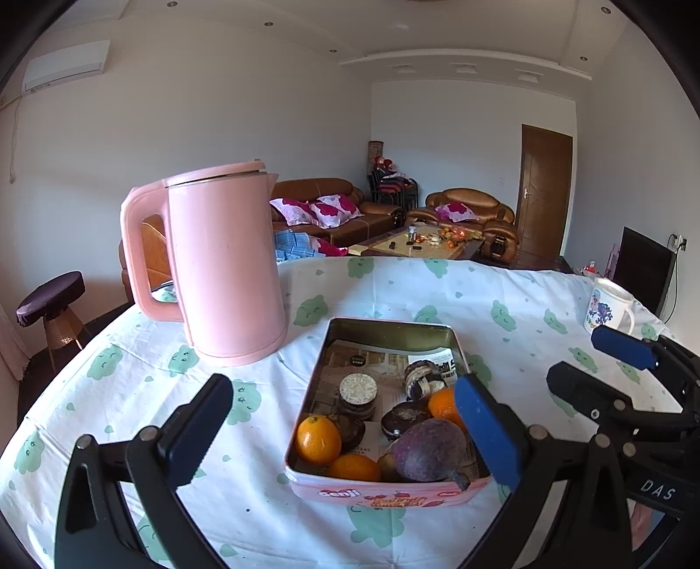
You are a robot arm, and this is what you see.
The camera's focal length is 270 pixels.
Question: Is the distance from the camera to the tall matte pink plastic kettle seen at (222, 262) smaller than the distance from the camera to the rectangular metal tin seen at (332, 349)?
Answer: Yes.

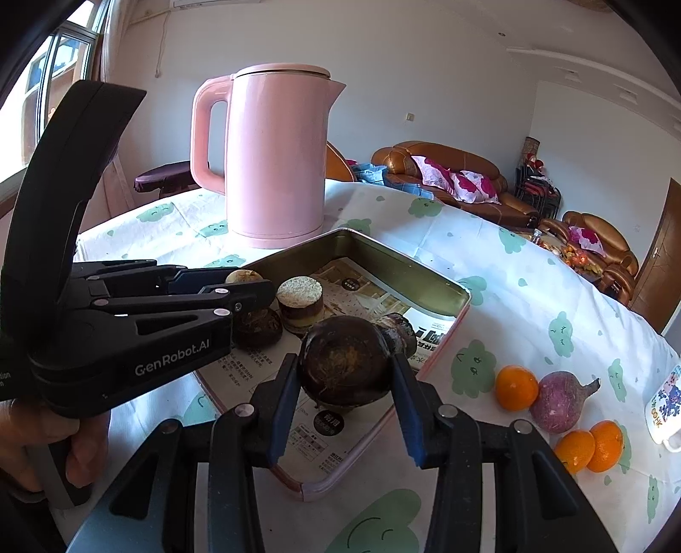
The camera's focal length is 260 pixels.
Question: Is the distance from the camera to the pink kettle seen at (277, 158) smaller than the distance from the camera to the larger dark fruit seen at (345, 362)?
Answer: No.

